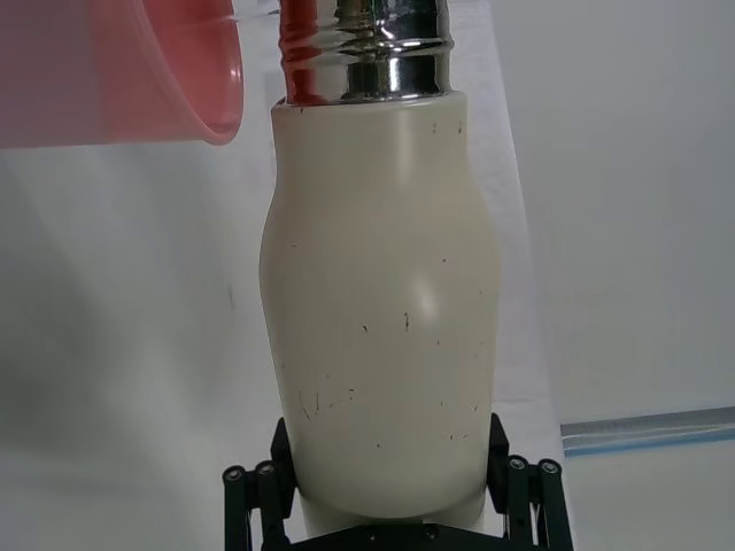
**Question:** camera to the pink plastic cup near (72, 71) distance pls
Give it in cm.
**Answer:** ~8.6 cm.

